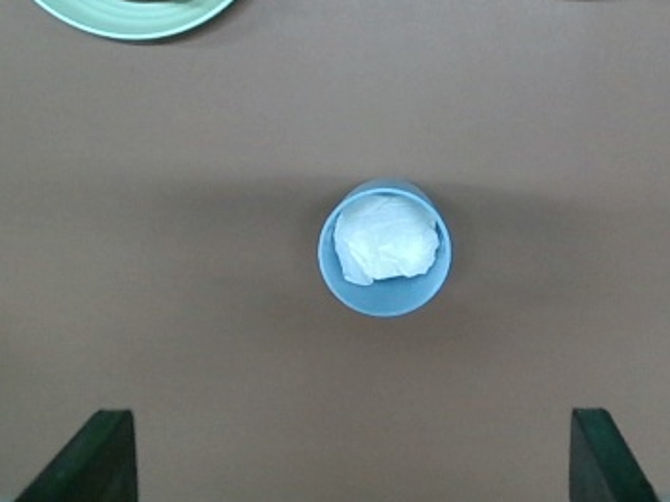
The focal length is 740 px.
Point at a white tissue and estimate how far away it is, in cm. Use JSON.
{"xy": [385, 238], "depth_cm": 48.2}
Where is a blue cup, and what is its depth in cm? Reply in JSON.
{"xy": [398, 295], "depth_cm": 47.6}
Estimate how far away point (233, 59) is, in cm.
52.5
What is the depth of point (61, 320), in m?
0.55
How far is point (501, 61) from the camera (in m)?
0.53
